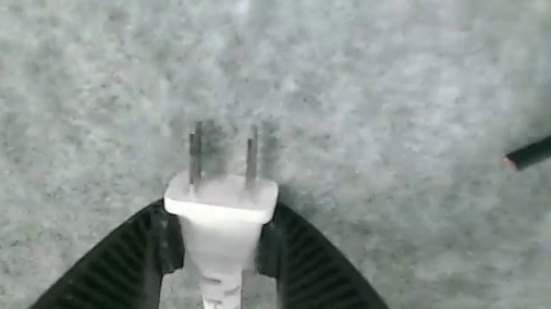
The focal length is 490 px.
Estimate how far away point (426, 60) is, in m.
0.10
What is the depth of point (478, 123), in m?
0.10
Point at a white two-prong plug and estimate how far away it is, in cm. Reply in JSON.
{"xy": [219, 207], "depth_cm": 10.5}
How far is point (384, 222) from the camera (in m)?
0.11
